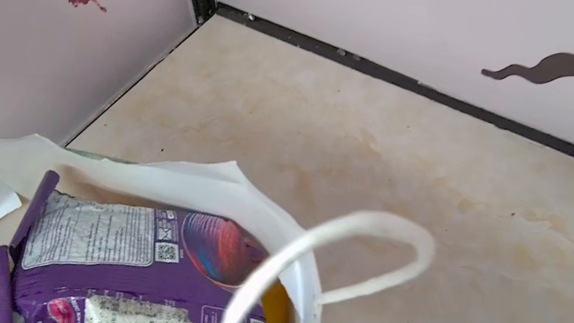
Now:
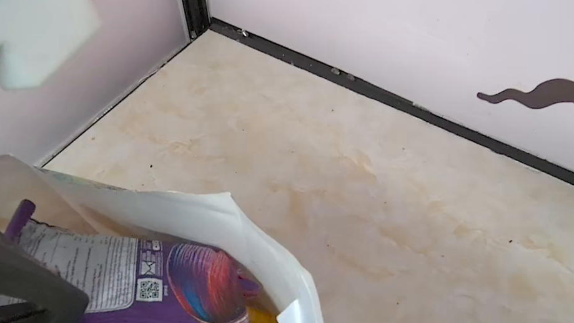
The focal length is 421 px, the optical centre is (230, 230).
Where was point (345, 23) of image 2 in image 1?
[350, 3]
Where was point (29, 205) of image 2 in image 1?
[53, 176]
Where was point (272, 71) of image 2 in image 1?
[278, 54]
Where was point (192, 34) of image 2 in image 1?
[199, 19]
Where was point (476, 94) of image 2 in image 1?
[481, 71]
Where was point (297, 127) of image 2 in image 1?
[303, 108]
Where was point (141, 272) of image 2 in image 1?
[158, 237]
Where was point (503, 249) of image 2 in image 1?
[505, 222]
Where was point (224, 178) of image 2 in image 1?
[233, 160]
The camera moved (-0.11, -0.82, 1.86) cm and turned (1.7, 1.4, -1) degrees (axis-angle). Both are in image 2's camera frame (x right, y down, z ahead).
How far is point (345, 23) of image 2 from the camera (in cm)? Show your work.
Match in image 1: (350, 3)
Lens distortion: small, but non-square pixels can throw off triangulation
Depth by eye: about 56.4 cm
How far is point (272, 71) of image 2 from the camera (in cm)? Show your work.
Match in image 1: (278, 54)
Lens distortion: small, but non-square pixels can throw off triangulation
Depth by eye: about 61.4 cm
